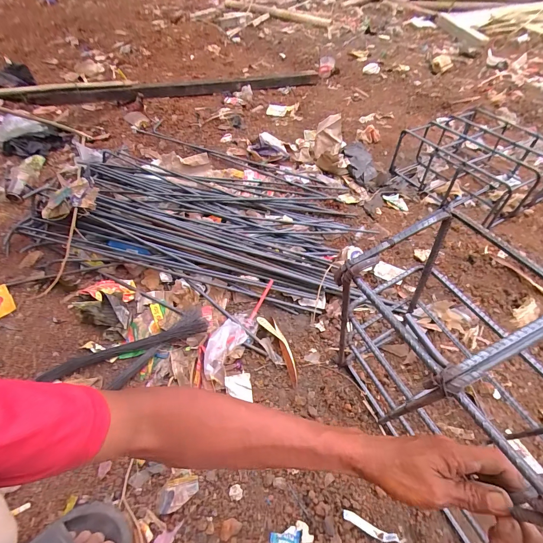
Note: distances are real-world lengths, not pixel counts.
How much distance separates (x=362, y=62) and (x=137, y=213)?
1.929 meters

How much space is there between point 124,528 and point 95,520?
0.144 ft

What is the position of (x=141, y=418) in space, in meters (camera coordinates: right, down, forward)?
(-0.125, 0.141, 0.303)

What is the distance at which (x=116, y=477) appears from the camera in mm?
523

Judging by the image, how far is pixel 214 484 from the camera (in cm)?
52.1

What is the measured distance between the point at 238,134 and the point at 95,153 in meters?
0.550

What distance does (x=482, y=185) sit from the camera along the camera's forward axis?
1.164 meters

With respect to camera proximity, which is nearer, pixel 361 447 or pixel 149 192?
pixel 361 447

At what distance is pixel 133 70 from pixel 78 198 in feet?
4.972

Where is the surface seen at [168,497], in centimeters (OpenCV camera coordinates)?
(-16.5, 36.1, 50.2)

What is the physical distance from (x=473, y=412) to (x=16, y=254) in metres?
1.069

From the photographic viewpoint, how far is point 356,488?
519 millimetres

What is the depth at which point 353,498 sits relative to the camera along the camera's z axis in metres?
0.511

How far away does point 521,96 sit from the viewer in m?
1.534

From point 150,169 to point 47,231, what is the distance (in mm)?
378

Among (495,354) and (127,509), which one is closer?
(495,354)

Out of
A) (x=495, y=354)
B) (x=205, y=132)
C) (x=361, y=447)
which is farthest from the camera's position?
(x=205, y=132)

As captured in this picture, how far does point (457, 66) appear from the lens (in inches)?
76.19

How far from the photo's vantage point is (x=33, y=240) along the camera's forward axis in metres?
0.878

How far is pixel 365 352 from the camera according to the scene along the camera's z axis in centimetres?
67.4

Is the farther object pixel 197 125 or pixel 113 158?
pixel 197 125

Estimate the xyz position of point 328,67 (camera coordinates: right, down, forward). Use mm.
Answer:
(339, -1217, 1878)

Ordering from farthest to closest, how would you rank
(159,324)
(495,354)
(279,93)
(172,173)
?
1. (279,93)
2. (172,173)
3. (159,324)
4. (495,354)
